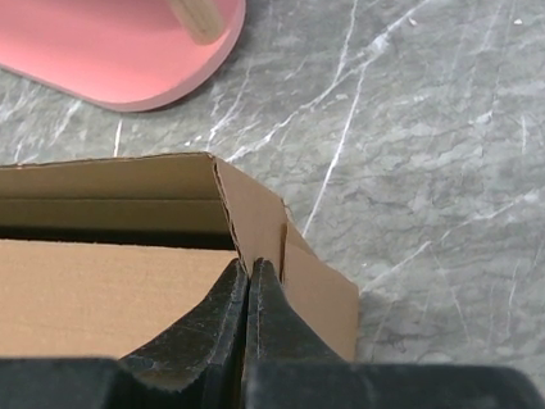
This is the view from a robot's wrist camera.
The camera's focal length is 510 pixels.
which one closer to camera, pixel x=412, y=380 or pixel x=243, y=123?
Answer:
pixel x=412, y=380
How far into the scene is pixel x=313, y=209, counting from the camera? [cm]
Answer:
37.3 centimetres
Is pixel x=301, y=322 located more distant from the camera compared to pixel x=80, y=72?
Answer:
no
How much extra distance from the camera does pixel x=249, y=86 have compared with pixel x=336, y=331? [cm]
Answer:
17.0 centimetres
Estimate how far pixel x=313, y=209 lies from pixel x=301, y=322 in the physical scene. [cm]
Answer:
27.8 centimetres
